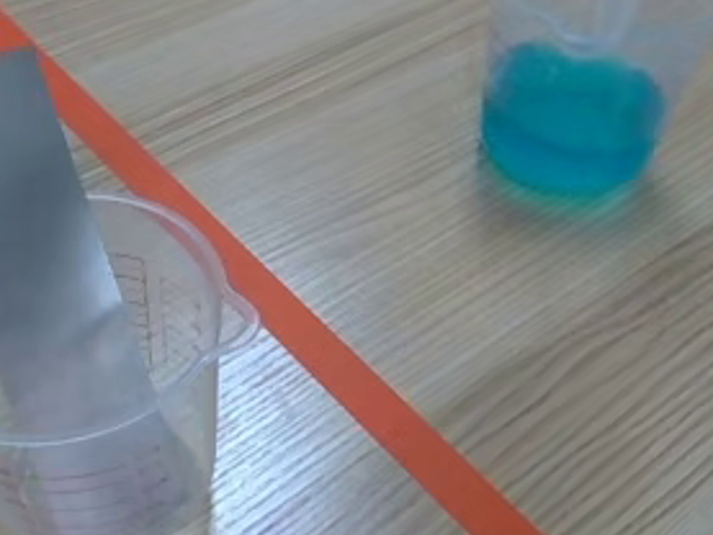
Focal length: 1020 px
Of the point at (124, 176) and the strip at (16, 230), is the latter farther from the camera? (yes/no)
no
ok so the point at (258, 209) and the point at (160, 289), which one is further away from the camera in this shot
The point at (258, 209).
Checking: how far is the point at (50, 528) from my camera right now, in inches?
I'd say 11.4 in.
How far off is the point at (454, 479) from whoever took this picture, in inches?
13.8 in from the camera.
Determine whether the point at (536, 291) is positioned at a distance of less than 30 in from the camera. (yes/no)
yes
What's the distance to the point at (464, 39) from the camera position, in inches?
20.7 in, roughly.
